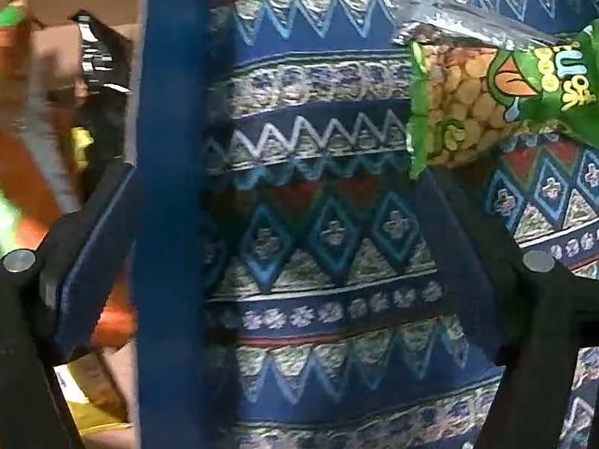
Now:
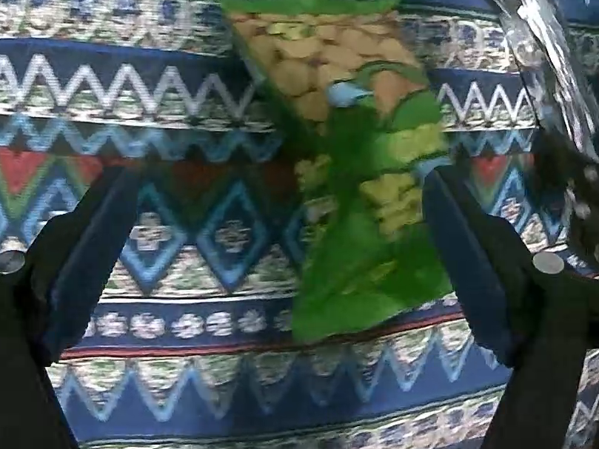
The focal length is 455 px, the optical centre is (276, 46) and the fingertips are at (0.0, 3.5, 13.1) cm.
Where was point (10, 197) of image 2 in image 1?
[292, 220]
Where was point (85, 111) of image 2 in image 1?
[339, 148]
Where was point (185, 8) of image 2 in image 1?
[387, 71]
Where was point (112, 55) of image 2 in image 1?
[349, 108]
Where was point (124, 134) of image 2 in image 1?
[368, 160]
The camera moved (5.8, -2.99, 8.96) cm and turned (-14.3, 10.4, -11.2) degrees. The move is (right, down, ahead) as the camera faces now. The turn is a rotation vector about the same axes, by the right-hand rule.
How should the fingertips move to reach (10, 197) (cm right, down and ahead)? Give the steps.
Match in image 1: (292, 220)
Lens distortion: too large to triangulate
Depth: about 14.9 cm
Right of the camera: about -10.4 cm
Down from the camera: about 5.9 cm
From the fingertips = (right, down, depth) - fingertips = (-10.4, 5.9, 14.9) - (0.0, 3.5, 13.1) = (-10.4, 2.4, 1.8) cm
Is that point where the fingertips would close? no
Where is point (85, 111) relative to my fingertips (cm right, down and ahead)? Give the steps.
Match in image 1: (339, 148)
Lens distortion: too large to triangulate
Depth: about 16.4 cm
Right of the camera: about -7.4 cm
Down from the camera: about 2.5 cm
From the fingertips = (right, down, depth) - fingertips = (-7.4, 2.5, 16.4) - (0.0, 3.5, 13.1) = (-7.4, -1.0, 3.3) cm
Is that point where the fingertips would close? no
